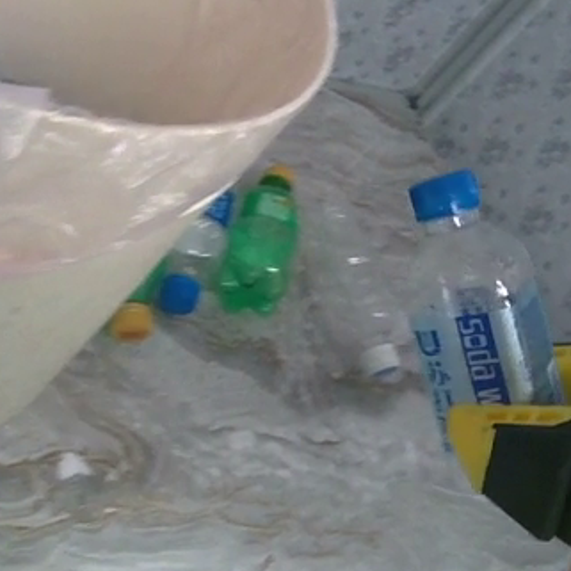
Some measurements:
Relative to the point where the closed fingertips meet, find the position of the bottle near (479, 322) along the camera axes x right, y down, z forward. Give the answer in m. 0.107, -0.022, 0.239
